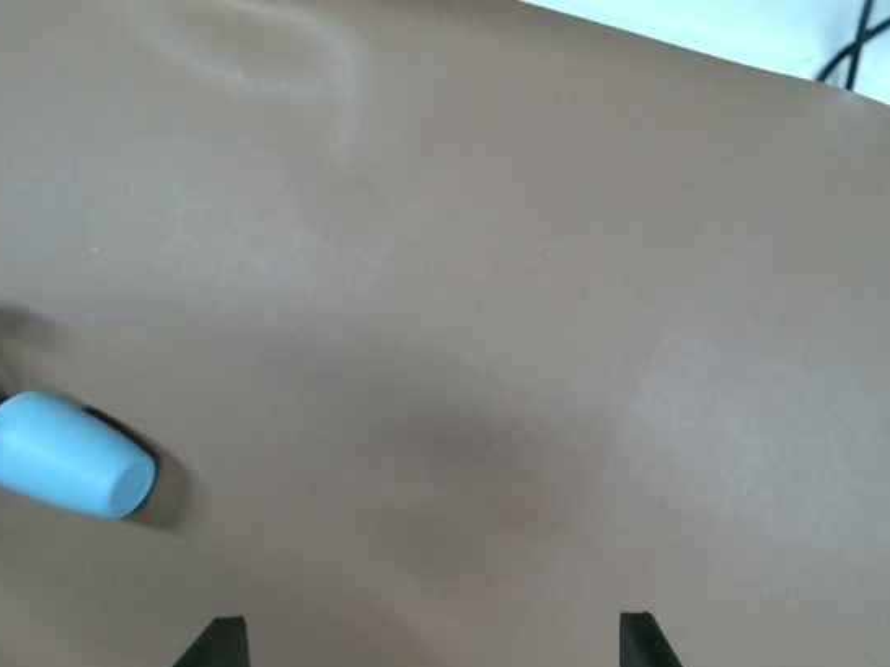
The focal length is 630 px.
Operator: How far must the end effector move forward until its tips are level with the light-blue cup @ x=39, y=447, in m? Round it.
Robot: roughly 0.30 m
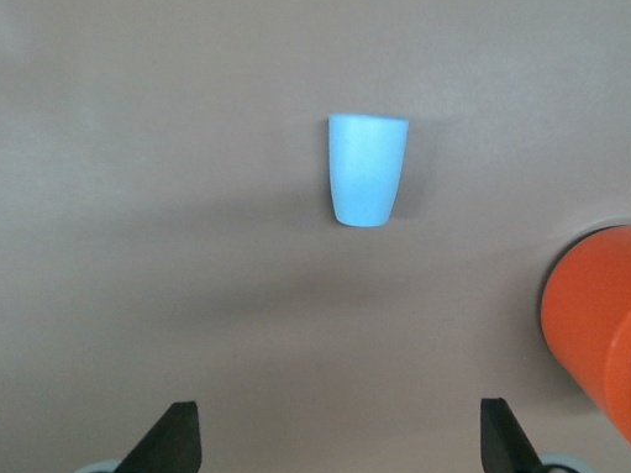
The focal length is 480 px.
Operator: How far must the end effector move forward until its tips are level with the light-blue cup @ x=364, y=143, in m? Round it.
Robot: roughly 0.29 m
